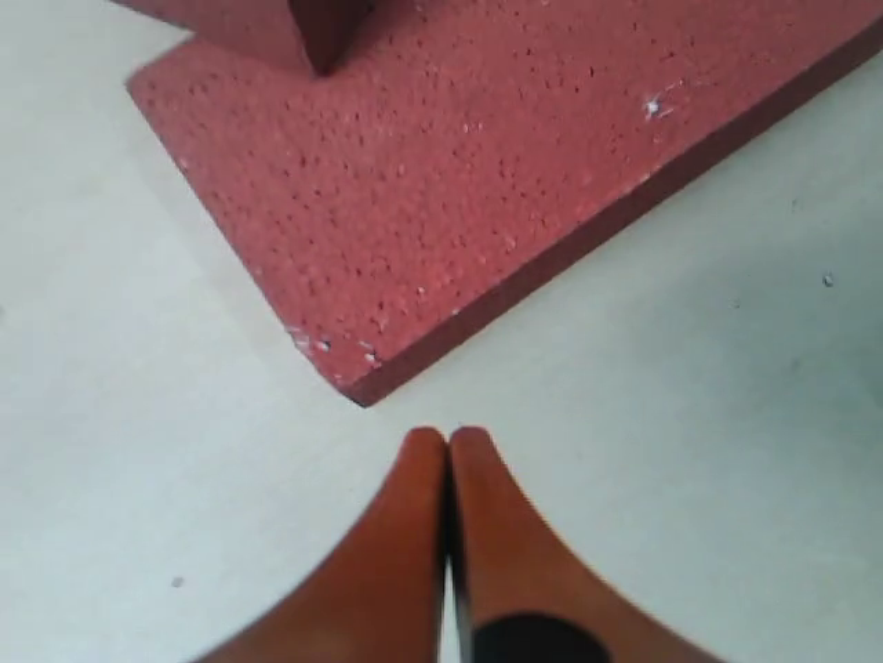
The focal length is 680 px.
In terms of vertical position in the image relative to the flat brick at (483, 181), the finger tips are further down.
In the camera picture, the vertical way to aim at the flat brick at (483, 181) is up.
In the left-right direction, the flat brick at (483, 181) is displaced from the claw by 10 millimeters to the right.
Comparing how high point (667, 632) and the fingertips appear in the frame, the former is lower.
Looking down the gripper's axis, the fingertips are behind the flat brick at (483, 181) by 85 millimeters.
